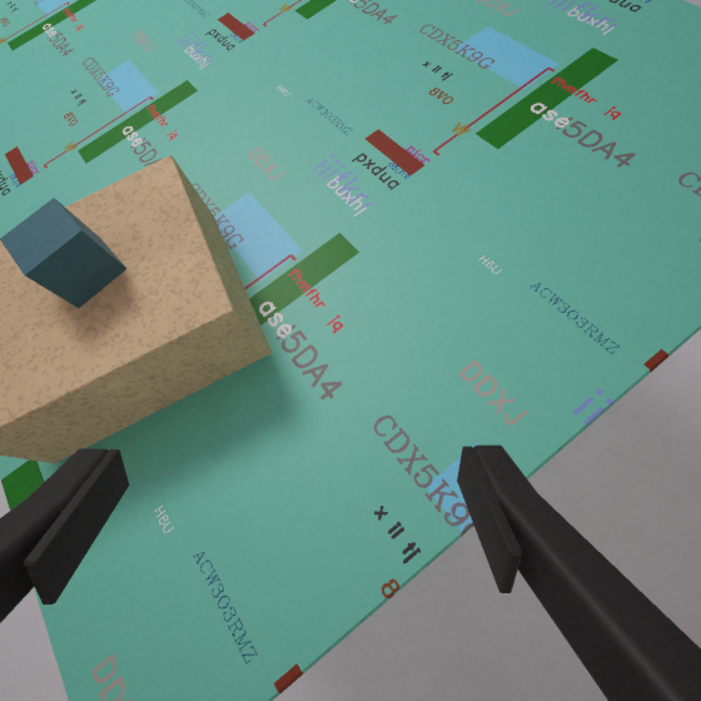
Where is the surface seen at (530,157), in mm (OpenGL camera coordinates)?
(158, 170, -358)

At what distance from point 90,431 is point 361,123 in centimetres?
36.8

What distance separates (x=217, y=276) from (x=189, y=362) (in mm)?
64

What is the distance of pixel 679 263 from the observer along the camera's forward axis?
299 mm

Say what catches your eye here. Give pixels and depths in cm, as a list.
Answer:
- box (125, 326): 26.9 cm
- cube (63, 254): 25.1 cm

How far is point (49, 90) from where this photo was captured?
20.69 inches

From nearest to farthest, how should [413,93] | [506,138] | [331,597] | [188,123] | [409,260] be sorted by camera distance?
[331,597], [409,260], [506,138], [413,93], [188,123]

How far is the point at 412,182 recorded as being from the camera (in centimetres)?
36.9

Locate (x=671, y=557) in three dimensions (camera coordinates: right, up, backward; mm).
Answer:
(723, -466, -919)

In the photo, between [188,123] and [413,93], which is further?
[188,123]

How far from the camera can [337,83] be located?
0.438 m

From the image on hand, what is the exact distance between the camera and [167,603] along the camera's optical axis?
0.269 metres

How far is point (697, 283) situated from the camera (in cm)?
29.1

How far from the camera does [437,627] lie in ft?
3.091

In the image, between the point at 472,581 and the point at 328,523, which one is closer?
the point at 328,523

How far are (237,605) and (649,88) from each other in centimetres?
53.3

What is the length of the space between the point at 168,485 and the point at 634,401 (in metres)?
1.151

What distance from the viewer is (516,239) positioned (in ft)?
1.080
